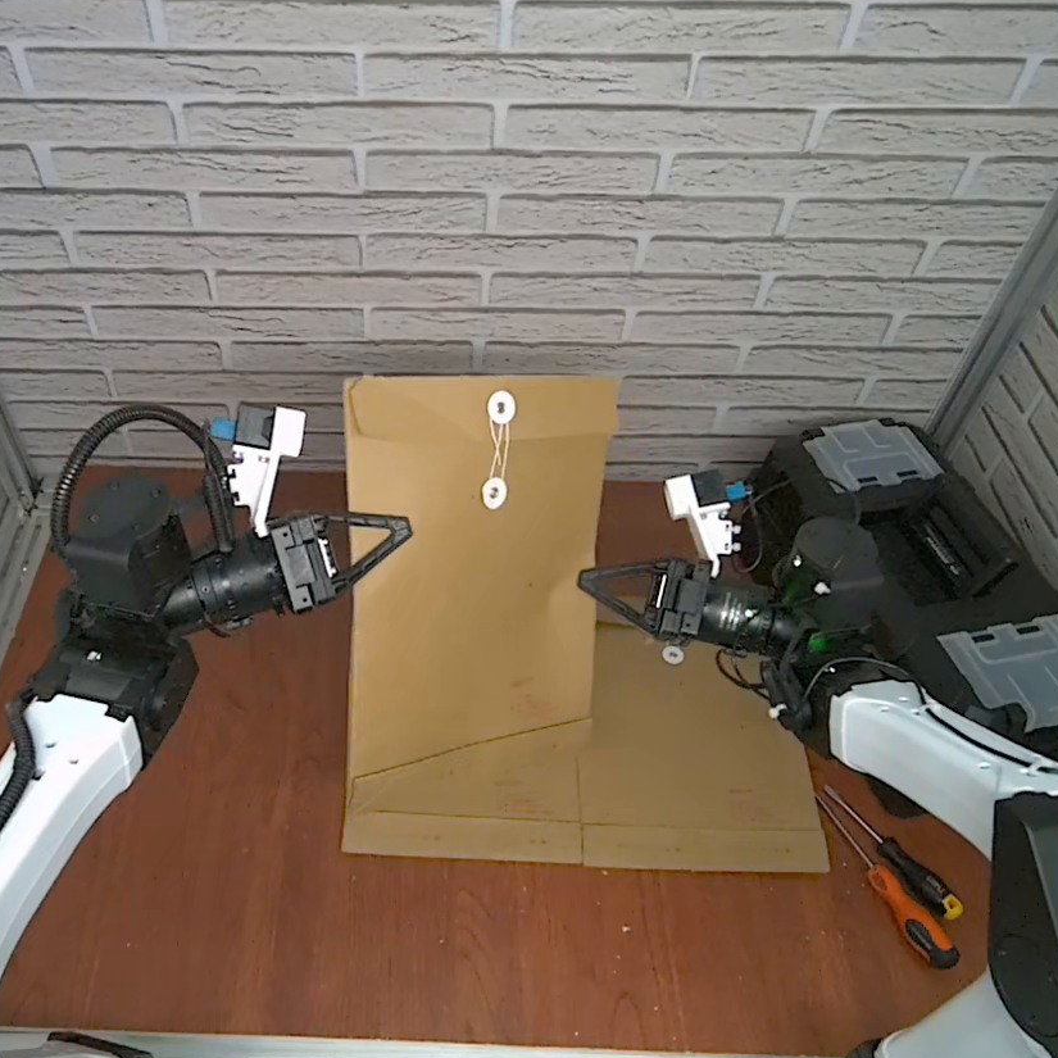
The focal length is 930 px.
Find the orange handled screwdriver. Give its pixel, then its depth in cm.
(936, 949), 84.1 cm
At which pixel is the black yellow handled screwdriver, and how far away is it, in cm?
(891, 849), 91.0 cm
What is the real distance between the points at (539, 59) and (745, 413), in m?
0.520
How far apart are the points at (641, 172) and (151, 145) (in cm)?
49.2
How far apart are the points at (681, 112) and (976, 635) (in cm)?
57.1
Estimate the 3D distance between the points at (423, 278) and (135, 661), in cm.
63.0
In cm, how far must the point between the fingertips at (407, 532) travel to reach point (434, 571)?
3.5
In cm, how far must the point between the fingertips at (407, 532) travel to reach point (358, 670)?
10.8
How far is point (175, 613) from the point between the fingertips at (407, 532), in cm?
17.4
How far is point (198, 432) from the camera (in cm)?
61.5
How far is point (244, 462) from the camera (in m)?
0.643
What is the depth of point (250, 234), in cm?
99.7
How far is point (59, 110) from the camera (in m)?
0.894
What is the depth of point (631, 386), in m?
1.155
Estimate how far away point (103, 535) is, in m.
0.550
